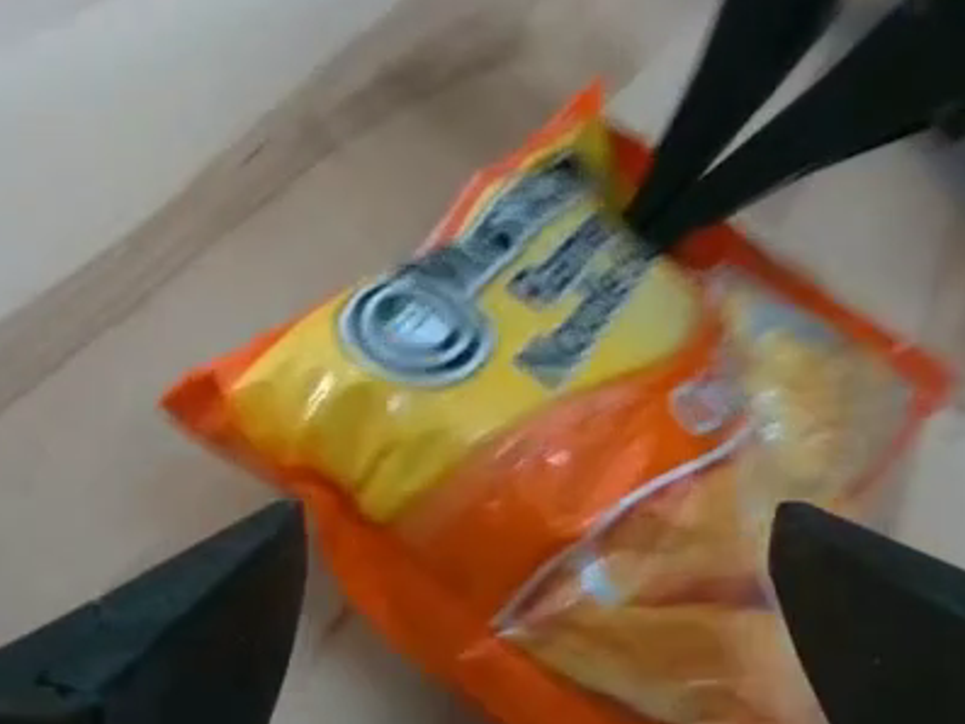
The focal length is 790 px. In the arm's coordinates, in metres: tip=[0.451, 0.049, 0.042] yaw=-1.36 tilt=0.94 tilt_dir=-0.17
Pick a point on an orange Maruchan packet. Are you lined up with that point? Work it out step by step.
Orange Maruchan packet: pixel (543, 416)
Where the gripper would land if it went straight down: (523, 547)
Gap right in the image ≈ 0.003 m
Gap up in the image ≈ 0.021 m
Image right, in the arm's axes = (cos(yaw), sin(yaw)) = (cos(-1.36), sin(-1.36)) = (0.209, -0.978)
Image up, in the arm's axes = (-sin(yaw), cos(yaw)) = (0.978, 0.209)
Move = gap right * image right + gap up * image up = 0.003 * (0.209, -0.978) + 0.021 * (0.978, 0.209) = (0.021, 0.001) m
Goal = tip + move = (0.451, 0.049) + (0.021, 0.001) = (0.472, 0.050) m
Distance to move = sqrt(0.021^2 + 0.001^2) = 0.021 m
Lined up (within 0.02 m)? 0.021 >= 0.02, so no
